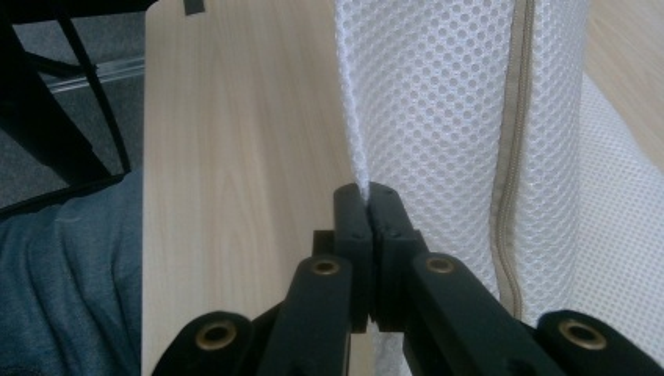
### Work out how far pixel 331,148 is from the camera's viewpoint. (Unit: cm)
roughly 25.6 cm

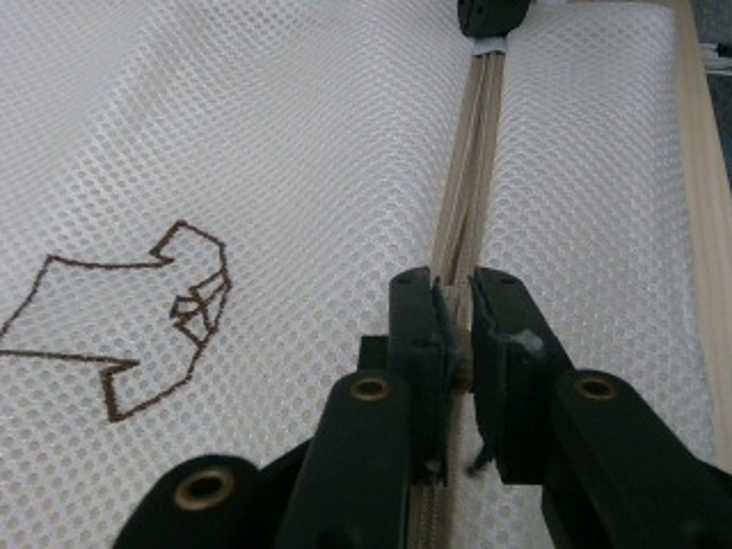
### Work out how far pixel 49,479 is from the camera's viewpoint. (Unit: cm)
roughly 13.0 cm

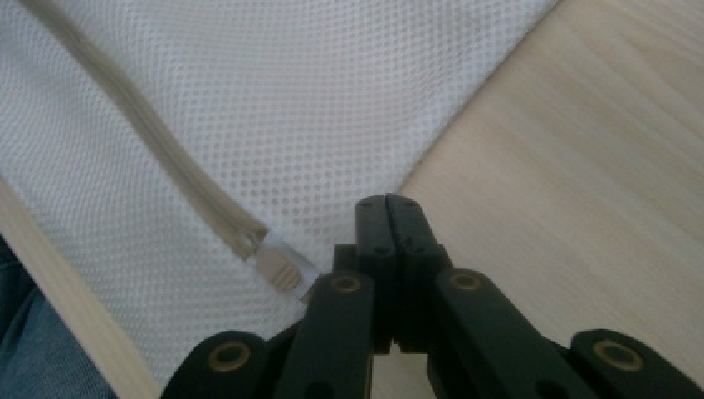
### Work out how far pixel 548,103 is from the camera's viewpoint. (Unit: cm)
roughly 14.1 cm

